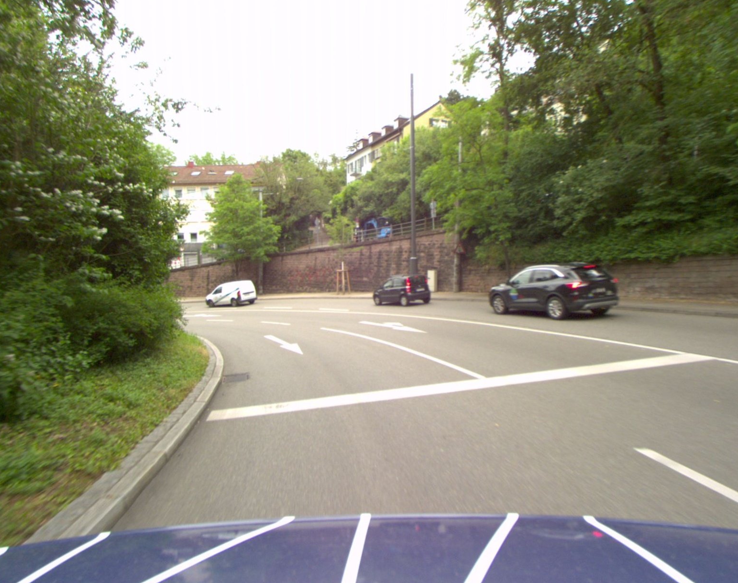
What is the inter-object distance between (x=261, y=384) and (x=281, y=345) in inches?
201

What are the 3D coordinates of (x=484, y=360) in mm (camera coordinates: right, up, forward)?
(2283, -1376, 8612)

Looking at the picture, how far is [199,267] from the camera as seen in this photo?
44040mm

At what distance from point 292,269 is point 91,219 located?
32.6 m

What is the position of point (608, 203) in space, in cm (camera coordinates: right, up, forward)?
(991, 364, 1814)

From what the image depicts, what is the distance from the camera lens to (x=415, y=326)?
14.9 m

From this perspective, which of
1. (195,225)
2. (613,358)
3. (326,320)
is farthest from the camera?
(195,225)

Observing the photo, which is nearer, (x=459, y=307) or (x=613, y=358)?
(x=613, y=358)

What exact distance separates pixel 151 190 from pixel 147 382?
4.29 m

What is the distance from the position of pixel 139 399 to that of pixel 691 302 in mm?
17077

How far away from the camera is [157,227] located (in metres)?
9.55

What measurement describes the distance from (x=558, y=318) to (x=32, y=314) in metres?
13.3

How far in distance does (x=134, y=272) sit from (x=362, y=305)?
54.4ft

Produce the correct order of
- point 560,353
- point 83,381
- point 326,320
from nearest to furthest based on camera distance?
point 83,381
point 560,353
point 326,320

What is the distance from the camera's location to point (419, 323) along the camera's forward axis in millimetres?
15798

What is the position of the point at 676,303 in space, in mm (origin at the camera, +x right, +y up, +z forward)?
(10575, -435, 15086)

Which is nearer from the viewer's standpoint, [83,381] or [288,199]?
[83,381]

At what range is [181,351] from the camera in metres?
10.5

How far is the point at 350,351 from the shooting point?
36.2ft

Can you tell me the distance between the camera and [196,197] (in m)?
57.0

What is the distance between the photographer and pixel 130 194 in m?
8.82

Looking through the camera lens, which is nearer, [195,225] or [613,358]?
[613,358]

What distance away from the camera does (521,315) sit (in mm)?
15063
